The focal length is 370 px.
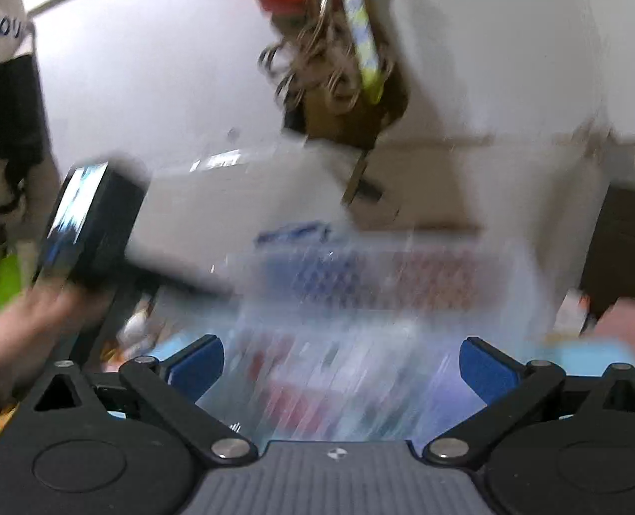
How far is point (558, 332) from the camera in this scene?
0.894 meters

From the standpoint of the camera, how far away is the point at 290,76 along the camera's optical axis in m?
0.727

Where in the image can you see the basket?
(372, 277)

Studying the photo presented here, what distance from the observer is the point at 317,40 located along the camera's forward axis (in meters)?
0.683

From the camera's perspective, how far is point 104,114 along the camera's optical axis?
932mm

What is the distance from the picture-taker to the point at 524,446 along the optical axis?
51 mm

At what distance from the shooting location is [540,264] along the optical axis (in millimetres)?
1014

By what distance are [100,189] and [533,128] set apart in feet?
3.622

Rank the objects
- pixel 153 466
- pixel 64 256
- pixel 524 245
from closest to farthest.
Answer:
pixel 153 466
pixel 64 256
pixel 524 245

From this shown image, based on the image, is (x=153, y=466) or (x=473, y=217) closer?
(x=153, y=466)

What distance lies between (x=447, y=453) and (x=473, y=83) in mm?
1072

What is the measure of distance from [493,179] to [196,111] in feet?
2.800

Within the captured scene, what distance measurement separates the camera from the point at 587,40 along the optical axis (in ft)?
2.689

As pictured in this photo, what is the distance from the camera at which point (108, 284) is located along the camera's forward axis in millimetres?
213

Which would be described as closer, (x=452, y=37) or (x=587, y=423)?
(x=587, y=423)

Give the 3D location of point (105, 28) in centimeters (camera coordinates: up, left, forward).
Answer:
(71.0, 68.3, 86.0)

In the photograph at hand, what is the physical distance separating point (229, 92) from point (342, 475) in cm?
102.1

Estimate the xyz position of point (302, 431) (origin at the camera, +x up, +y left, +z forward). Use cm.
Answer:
(-12.4, 1.3, 24.6)
